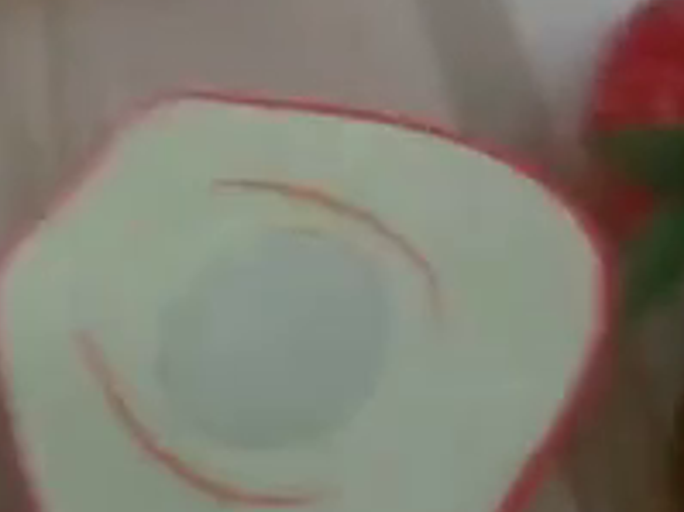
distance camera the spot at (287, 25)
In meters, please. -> 0.14 m
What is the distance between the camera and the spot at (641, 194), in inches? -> 5 in
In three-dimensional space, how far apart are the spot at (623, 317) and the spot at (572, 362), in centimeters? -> 4 cm
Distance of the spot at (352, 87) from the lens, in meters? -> 0.14 m
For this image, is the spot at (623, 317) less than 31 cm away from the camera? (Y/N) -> Y
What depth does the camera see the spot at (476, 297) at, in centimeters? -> 10 cm
